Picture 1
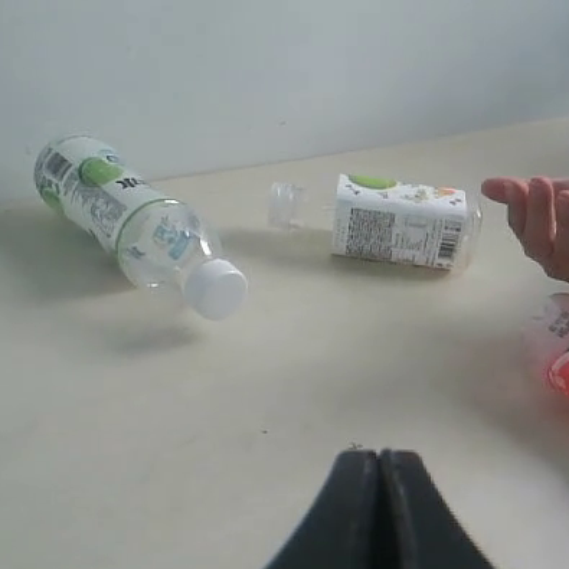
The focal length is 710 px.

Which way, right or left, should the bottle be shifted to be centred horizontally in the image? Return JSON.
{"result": "right"}
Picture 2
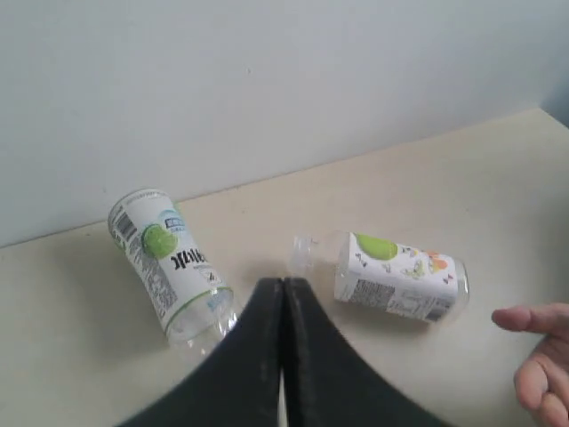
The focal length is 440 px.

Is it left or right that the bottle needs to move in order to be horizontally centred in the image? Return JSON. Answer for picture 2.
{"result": "left"}
